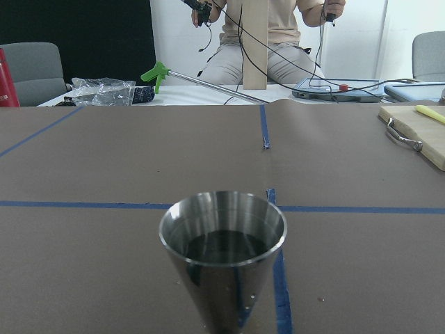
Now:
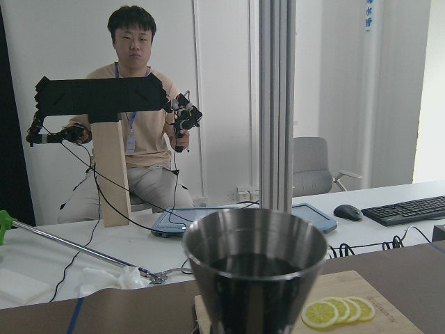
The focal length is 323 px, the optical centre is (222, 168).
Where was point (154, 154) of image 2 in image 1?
[285, 30]
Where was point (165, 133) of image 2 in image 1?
[296, 9]
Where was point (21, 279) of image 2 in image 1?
hidden
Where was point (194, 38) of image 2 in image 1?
out of view
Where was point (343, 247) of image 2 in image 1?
out of view
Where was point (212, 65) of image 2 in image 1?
out of view
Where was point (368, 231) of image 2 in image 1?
out of view
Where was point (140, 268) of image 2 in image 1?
hidden
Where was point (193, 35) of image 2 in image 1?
out of view
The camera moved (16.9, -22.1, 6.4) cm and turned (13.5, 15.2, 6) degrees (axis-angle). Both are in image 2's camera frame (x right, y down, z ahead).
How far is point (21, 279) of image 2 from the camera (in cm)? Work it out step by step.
In image 1: hidden, so can't triangulate
Estimated depth ~ 87.3 cm
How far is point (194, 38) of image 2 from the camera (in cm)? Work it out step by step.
In image 1: out of view, so can't triangulate
Estimated depth ~ 241.2 cm
